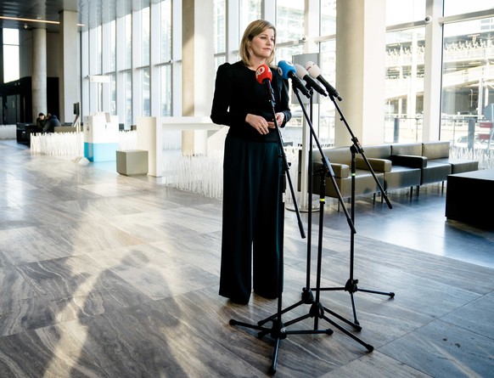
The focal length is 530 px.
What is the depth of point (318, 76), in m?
3.076
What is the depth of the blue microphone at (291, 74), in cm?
286.9
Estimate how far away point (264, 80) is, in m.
2.713
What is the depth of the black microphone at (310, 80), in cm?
288.8
